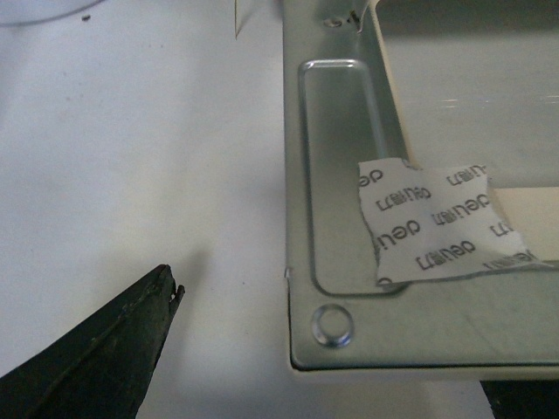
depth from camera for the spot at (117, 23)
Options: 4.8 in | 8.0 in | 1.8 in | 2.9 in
8.0 in
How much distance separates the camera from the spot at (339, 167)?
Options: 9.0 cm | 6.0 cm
9.0 cm
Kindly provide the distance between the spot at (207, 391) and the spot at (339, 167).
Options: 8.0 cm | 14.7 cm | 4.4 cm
8.0 cm
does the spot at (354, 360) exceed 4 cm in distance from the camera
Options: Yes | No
Yes
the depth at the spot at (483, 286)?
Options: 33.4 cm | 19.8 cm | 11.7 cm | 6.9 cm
6.9 cm
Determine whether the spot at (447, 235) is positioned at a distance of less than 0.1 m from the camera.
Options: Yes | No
Yes
